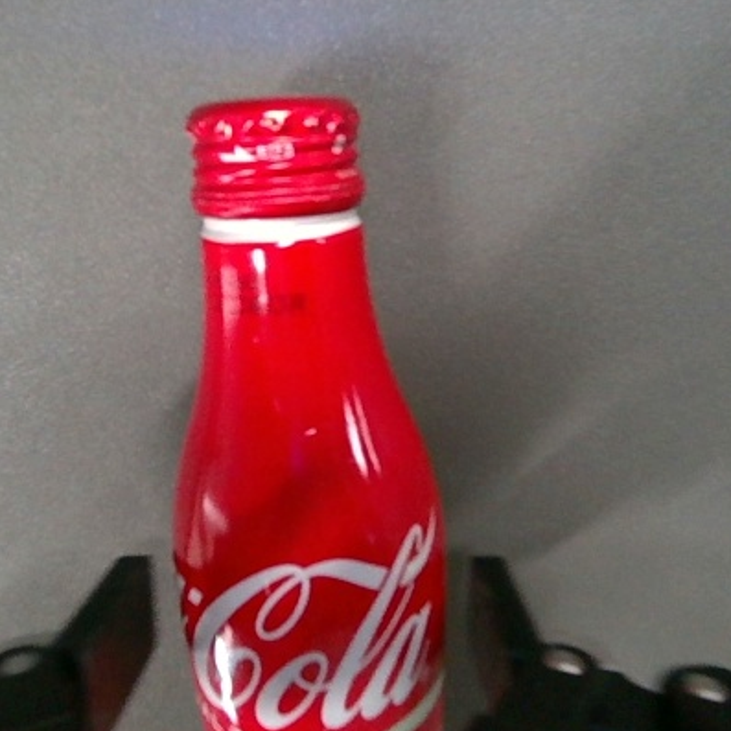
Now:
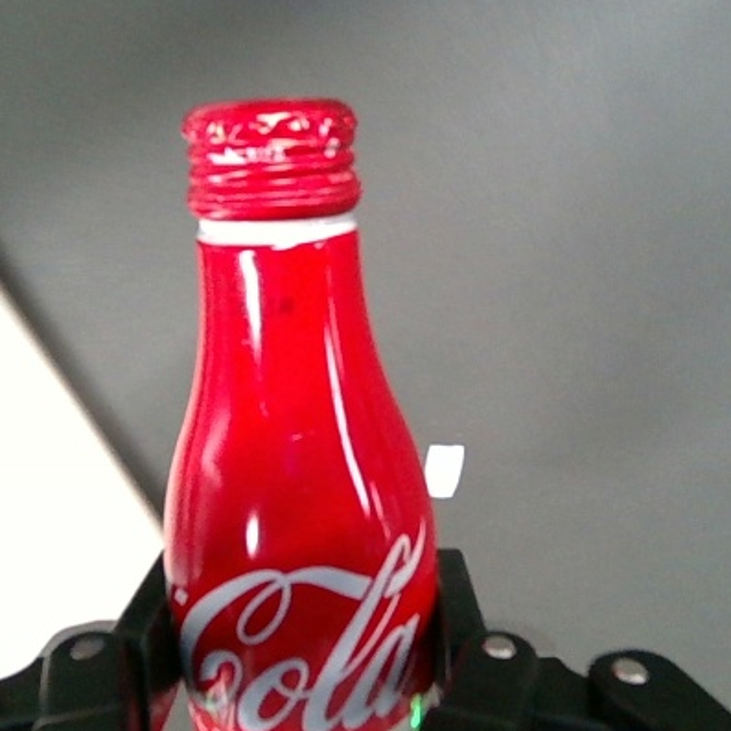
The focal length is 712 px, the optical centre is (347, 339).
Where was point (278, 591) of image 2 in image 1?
moved
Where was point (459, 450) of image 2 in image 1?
hidden
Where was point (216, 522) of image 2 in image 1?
moved
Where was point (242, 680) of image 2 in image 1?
moved
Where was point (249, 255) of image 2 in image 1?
moved
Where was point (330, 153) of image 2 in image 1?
moved
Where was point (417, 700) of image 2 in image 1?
moved
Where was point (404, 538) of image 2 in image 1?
moved
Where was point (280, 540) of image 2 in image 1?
moved
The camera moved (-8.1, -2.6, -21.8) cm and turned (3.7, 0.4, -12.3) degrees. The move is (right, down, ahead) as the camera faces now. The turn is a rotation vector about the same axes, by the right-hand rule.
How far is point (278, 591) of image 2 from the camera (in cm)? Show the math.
In image 1: it moved, so can't triangulate
Estimated depth ≈ 10.7 cm
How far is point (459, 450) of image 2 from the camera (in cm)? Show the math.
In image 1: hidden, so can't triangulate
Estimated depth ≈ 37.6 cm
